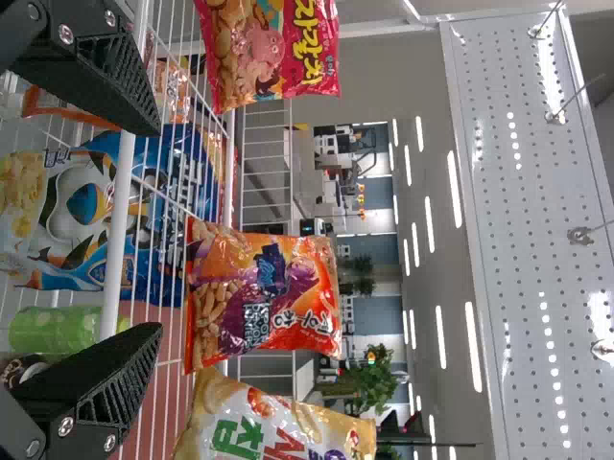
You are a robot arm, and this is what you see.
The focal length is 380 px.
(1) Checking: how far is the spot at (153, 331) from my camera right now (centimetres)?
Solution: 13.7
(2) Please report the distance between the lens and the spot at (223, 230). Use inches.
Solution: 17.8
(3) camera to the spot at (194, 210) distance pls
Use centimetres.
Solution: 53.0
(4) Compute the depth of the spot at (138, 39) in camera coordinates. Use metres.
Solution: 0.347
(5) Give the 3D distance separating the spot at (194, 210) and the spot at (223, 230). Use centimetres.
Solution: 10.2
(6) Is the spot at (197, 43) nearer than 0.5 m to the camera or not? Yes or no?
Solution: No.
